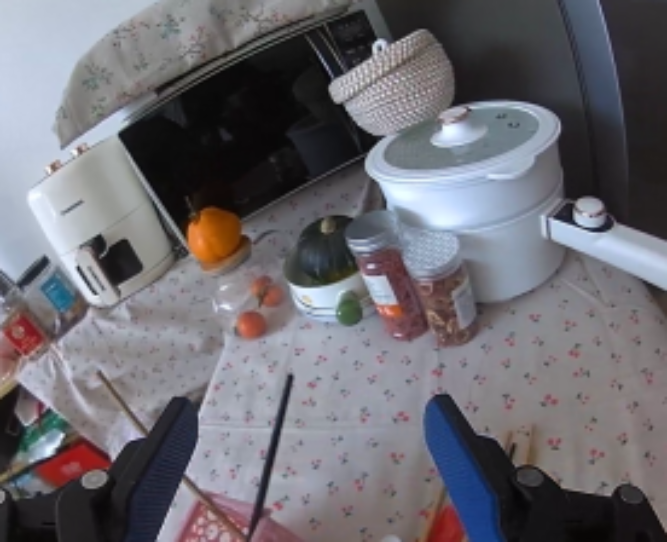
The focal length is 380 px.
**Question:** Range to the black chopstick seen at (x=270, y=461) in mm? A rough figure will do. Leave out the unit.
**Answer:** 355

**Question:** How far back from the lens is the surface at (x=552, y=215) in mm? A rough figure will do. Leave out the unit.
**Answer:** 340

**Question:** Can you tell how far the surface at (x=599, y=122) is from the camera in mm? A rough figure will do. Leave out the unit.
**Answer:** 429

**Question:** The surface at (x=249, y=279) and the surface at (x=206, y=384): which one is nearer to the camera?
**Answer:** surface at (x=249, y=279)

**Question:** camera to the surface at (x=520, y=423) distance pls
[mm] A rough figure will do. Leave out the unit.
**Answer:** 299

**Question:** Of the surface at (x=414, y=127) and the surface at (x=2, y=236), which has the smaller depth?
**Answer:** surface at (x=414, y=127)

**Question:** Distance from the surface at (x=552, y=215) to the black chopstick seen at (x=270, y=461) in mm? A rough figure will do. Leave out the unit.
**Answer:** 381

